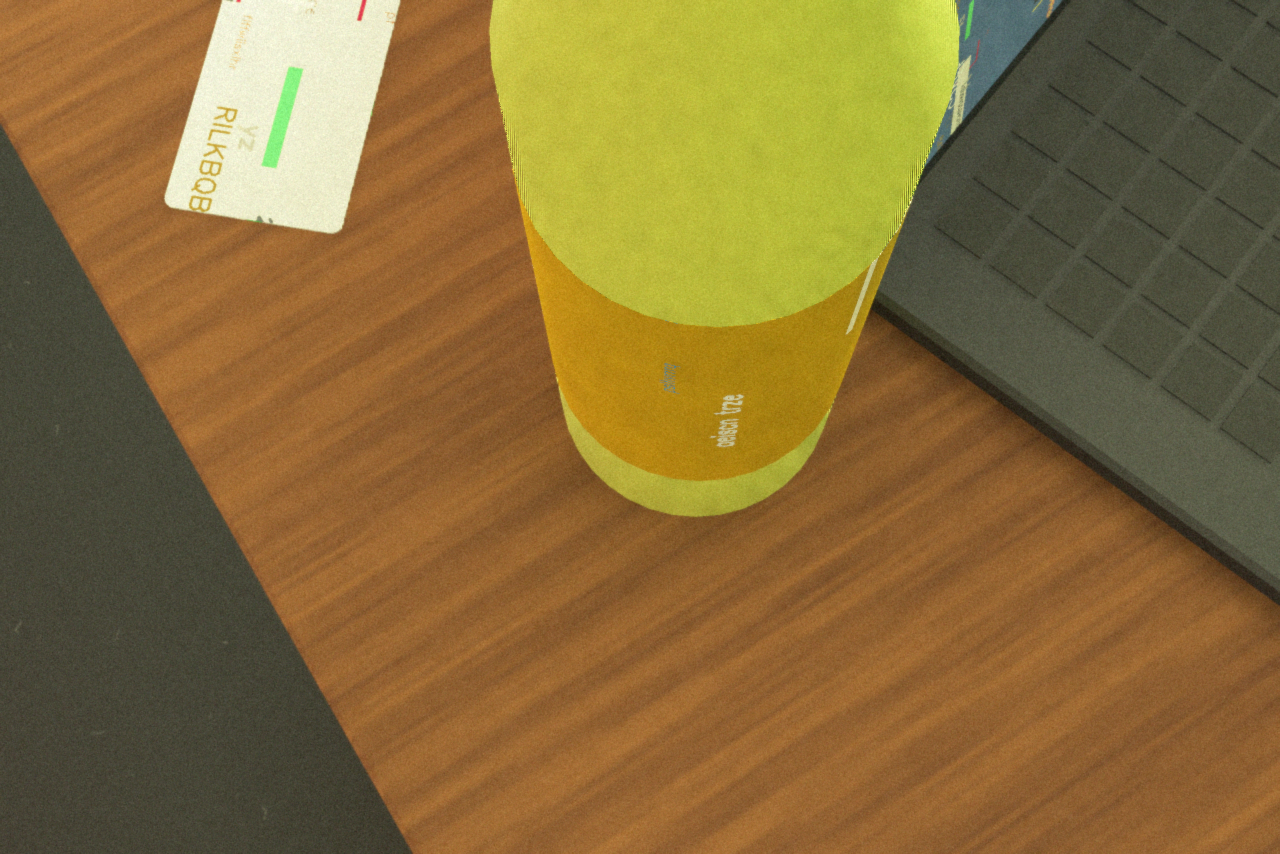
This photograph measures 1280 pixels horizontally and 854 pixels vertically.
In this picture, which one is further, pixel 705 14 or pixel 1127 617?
pixel 1127 617

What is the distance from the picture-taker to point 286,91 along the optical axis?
44.2 cm

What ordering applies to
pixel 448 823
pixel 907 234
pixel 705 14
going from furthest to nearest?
pixel 907 234 > pixel 448 823 > pixel 705 14

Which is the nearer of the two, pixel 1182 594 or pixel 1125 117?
pixel 1182 594

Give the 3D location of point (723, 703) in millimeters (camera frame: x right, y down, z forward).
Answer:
(22, 74, 390)

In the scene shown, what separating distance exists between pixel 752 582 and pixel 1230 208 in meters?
0.173

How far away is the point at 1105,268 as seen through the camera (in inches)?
16.12

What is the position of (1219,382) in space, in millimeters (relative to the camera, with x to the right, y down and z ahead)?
(158, -12, 400)

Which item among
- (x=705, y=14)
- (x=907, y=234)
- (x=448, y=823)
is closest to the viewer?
(x=705, y=14)

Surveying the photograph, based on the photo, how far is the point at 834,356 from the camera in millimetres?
309

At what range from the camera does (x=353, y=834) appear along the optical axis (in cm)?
120.7

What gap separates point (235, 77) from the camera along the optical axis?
444 millimetres

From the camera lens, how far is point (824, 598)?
0.398 m

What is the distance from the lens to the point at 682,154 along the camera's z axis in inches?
8.41

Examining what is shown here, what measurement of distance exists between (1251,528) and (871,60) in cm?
23.5

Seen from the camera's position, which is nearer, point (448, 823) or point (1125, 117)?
point (448, 823)

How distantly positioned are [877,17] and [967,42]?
18.4cm

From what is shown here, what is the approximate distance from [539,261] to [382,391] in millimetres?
144

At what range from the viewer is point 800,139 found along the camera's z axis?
0.696 feet

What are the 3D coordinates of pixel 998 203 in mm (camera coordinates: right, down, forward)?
(102, -64, 416)

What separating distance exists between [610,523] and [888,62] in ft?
0.698

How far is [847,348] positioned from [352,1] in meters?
0.221

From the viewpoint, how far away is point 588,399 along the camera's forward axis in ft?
1.110
